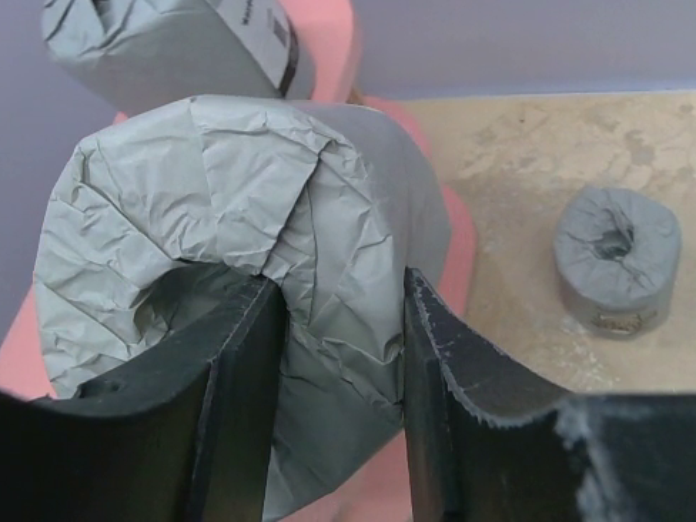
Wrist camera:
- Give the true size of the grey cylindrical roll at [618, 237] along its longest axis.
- 5.4 inches end to end.
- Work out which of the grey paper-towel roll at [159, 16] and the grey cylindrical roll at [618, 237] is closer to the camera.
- The nearer one is the grey paper-towel roll.
